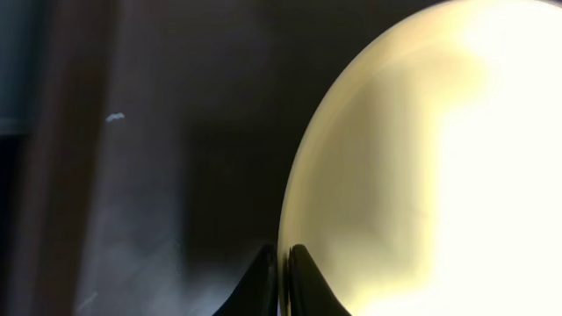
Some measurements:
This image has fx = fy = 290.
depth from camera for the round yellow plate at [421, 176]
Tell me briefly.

Along the camera's viewing axis, the round yellow plate at [421, 176] is 12.3 cm out.

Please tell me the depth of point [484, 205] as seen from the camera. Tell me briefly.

The range from the camera to point [484, 205] is 12.7 cm.

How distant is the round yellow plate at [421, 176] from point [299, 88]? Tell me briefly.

A string stretched from point [299, 88] to the round yellow plate at [421, 176] would measure 6.6 cm.

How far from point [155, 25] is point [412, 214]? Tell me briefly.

A straight line from point [412, 214] to point [155, 25] would be 13.2 cm long.

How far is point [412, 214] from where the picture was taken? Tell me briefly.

In camera coordinates, point [412, 214] has a depth of 12.0 cm.

